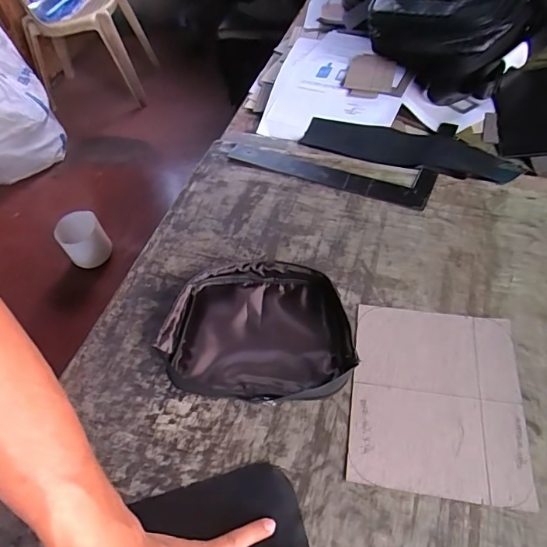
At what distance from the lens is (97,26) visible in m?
2.157

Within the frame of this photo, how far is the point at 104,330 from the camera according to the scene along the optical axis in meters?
0.519

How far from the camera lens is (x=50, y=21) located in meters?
2.085

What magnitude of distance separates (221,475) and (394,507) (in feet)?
0.519

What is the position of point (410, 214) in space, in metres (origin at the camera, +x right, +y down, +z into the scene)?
(0.186, -0.080, 0.594)

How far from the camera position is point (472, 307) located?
1.650 ft

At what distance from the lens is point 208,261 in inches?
22.42

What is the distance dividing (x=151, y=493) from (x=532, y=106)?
0.880m

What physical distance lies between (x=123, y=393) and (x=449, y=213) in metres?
0.470

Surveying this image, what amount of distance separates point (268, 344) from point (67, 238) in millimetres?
1314

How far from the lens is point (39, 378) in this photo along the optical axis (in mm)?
259

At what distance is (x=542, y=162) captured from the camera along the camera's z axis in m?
0.655

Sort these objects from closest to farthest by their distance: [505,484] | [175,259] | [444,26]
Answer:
1. [505,484]
2. [175,259]
3. [444,26]

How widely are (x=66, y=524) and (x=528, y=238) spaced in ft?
1.871

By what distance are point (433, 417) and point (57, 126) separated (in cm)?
228.6

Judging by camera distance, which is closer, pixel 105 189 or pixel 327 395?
pixel 327 395

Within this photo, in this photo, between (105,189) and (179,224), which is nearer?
(179,224)

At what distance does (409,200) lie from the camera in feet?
2.006

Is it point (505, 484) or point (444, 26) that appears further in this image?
point (444, 26)

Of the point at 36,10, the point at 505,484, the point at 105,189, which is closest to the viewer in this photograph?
the point at 505,484

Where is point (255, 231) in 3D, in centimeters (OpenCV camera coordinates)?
(-2.5, -5.7, 59.7)

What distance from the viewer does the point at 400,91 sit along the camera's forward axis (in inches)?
30.31

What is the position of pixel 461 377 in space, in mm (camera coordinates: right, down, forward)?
(194, 107, 450)
